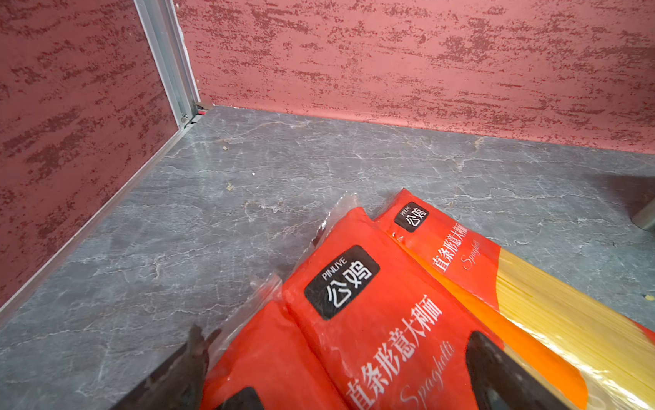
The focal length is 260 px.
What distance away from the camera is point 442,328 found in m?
0.12

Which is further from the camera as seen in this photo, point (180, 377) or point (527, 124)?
point (527, 124)

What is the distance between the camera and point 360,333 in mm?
119

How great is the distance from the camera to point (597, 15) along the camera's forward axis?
1.019ft

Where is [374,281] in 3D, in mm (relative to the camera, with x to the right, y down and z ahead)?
(25, 37, 136)

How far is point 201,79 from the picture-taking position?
0.43m

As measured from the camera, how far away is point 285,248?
241 mm

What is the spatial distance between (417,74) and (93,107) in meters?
0.42

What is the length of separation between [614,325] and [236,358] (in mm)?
252

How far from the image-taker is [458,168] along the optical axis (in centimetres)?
33.7

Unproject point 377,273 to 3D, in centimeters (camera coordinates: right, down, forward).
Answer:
(2.7, 3.4, 13.9)

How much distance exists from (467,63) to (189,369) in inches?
17.53

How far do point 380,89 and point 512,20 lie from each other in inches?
7.28

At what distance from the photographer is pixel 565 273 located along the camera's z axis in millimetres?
233

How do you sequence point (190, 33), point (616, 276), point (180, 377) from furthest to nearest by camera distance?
point (190, 33)
point (616, 276)
point (180, 377)

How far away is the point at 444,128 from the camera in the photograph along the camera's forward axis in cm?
43.6

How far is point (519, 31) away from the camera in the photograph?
1.091 feet

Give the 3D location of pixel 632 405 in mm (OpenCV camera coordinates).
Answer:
(166, 102, 136)

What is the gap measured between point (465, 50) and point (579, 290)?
0.31 meters

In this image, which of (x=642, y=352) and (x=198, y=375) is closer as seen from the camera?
(x=198, y=375)

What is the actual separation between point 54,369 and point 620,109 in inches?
27.47

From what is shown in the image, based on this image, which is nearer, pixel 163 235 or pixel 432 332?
pixel 432 332

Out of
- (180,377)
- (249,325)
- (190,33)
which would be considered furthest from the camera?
(190,33)
